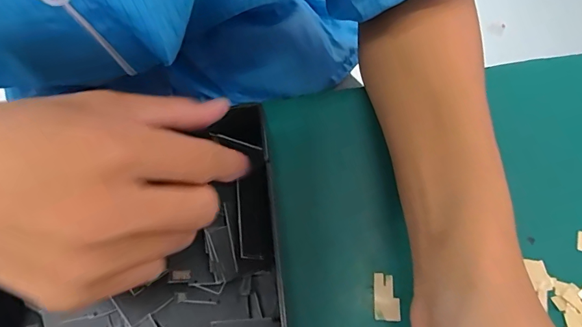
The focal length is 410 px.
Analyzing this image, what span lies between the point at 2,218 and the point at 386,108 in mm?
201

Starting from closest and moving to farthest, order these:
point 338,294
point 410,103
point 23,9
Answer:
point 23,9 → point 410,103 → point 338,294

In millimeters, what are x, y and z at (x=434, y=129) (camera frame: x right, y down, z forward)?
(78, -19, 211)

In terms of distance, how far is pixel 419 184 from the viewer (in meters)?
0.207

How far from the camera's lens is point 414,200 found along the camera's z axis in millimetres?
208

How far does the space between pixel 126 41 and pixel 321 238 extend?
0.165m

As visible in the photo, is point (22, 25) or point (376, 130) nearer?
point (22, 25)

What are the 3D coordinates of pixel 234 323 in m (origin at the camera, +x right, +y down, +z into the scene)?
(-0.030, 0.088, 0.231)

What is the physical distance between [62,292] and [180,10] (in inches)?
5.79

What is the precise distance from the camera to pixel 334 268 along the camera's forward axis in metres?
0.263

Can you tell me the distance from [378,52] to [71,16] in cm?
17.9

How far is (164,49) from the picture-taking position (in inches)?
9.35

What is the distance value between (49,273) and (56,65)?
12.0 centimetres

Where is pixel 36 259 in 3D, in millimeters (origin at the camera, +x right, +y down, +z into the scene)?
(-100, 38, 173)

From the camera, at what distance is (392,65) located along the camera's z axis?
256 millimetres

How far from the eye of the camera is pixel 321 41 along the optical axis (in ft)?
1.243

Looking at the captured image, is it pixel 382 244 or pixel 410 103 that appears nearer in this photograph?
pixel 410 103

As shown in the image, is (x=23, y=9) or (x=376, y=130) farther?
(x=376, y=130)

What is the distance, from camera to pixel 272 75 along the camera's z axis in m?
0.368

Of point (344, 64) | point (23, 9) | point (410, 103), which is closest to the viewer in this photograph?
point (23, 9)

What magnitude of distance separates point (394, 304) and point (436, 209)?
0.284ft

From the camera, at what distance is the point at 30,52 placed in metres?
0.220

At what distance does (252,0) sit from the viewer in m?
0.266
